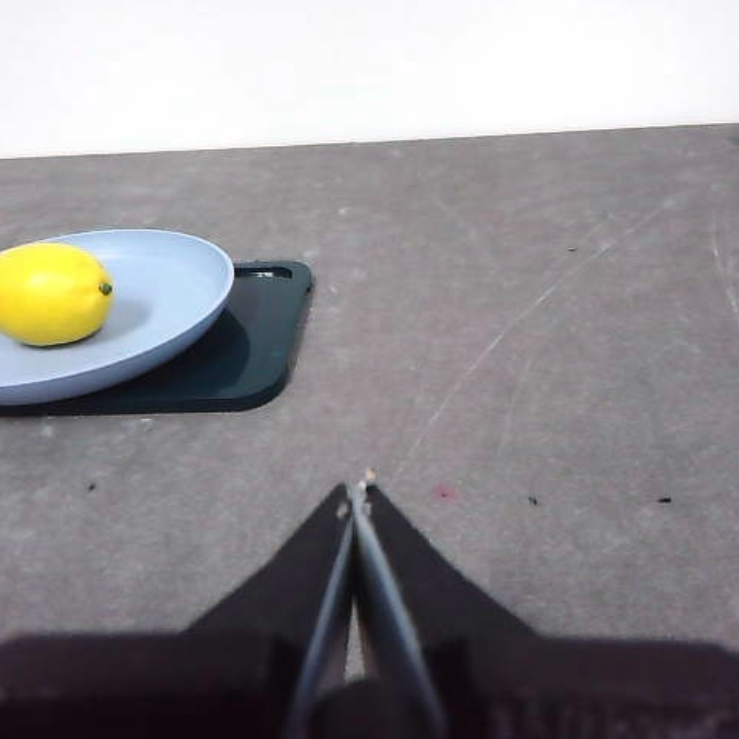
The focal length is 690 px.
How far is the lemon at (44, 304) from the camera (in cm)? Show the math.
Physical span ≈ 5.8 cm
Endpoints: (44, 242), (44, 345)
Span in pixels = 345 - 242 = 103 px
Depth = focal length · physical span / span in pixels = 690 · 5.8 / 103 = 38.9 cm
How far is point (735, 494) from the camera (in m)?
0.287
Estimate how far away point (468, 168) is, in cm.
64.7
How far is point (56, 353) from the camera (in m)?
0.403
